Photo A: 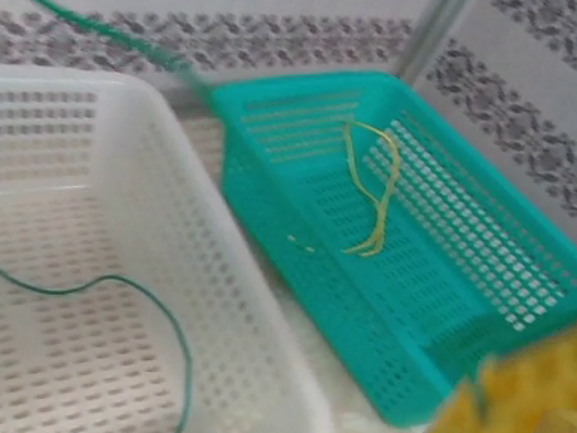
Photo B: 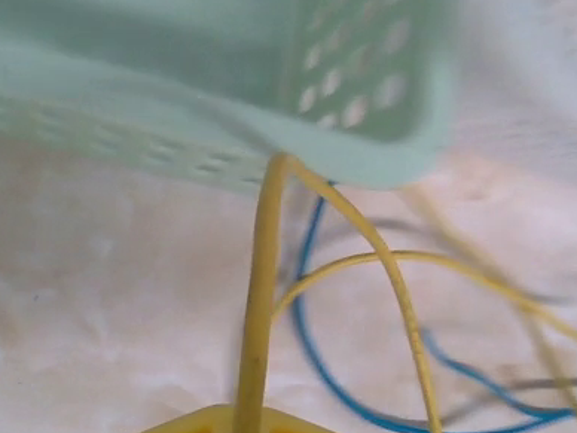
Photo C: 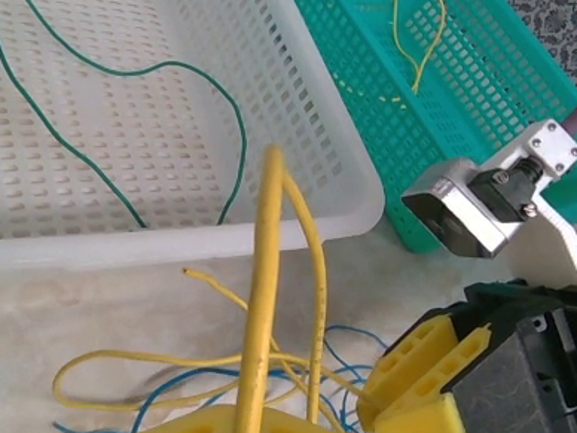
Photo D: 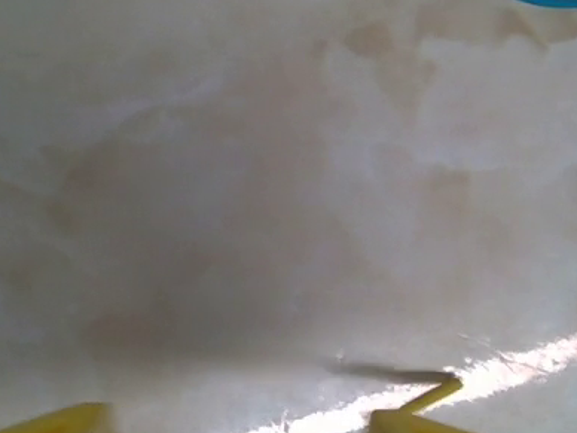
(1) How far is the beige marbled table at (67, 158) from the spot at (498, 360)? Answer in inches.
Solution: Somewhere around 4.3 inches.
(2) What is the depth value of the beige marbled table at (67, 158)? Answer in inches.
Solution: About 4.8 inches.
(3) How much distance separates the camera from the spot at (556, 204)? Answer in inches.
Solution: 5.6 inches from the camera.
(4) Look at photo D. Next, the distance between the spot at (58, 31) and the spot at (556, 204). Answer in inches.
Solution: About 4.7 inches apart.
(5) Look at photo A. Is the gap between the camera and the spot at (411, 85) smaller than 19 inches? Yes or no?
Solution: no
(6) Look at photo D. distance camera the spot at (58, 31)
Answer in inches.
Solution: The spot at (58, 31) sits about 4.7 inches away.
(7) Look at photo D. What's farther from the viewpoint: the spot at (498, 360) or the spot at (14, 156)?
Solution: The more distant is the spot at (498, 360).
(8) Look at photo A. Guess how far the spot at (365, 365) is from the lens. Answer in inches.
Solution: Around 18.2 inches.
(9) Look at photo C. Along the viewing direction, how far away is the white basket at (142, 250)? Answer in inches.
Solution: 10.2 inches or so.
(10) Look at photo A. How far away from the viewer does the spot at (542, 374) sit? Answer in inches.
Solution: Maybe 6.2 inches.
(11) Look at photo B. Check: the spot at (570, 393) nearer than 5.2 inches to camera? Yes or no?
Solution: no
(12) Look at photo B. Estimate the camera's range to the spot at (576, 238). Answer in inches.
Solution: Roughly 10.0 inches from the viewpoint.
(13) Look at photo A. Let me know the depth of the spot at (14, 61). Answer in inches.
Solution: I'd estimate 20.4 inches.
